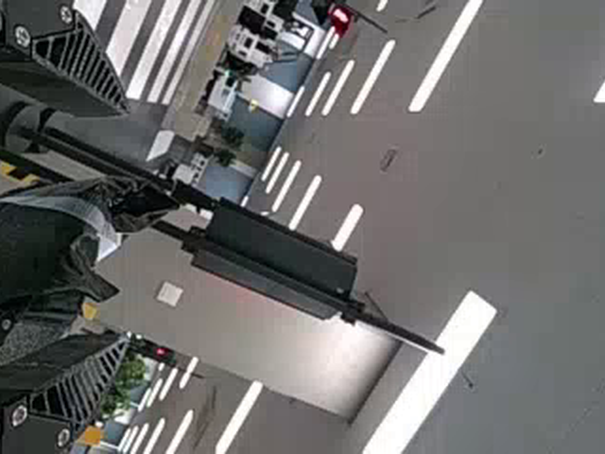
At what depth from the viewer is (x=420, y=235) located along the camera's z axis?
3.075 meters

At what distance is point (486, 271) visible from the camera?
2.323 meters

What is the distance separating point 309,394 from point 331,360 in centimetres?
27.8

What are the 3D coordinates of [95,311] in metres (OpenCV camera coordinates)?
(-1.216, 0.495, 2.320)

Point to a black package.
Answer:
(14, 246)

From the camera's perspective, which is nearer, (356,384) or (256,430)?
(356,384)

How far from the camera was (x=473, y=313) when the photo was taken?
2.269 m

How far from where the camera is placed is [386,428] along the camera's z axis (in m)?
2.478

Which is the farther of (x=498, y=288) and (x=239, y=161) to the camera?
(x=239, y=161)

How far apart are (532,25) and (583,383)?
2467 millimetres

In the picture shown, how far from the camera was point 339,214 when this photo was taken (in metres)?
4.865

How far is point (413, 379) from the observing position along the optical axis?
2462 millimetres

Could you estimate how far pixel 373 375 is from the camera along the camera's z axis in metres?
2.728

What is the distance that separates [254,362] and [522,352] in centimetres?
147.5

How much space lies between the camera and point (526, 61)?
2837 mm

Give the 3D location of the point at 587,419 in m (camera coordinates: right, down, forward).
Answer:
(1.023, 0.694, 1.542)

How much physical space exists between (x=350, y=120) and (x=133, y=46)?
12.050 feet
